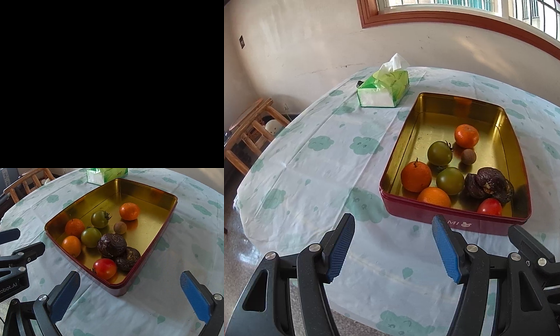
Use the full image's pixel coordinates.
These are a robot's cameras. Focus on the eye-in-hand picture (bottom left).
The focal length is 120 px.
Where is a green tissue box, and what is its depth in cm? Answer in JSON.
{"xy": [108, 171], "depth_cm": 34.4}
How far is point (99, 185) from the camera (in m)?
0.374
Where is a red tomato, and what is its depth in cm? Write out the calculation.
Pixel: (105, 268)
Edge pixels: (97, 259), (112, 277)
Apparent size = √((112 - 97)² + (277 - 259)²) = 23 px
Actual size ≈ 3.2 cm
Depth = focal length × actual size / apparent size = 120 × 3.2 / 23 = 16.7 cm
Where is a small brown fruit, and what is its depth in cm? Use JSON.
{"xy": [119, 227], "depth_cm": 22.0}
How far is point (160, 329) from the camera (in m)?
0.126
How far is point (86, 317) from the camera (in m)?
0.134
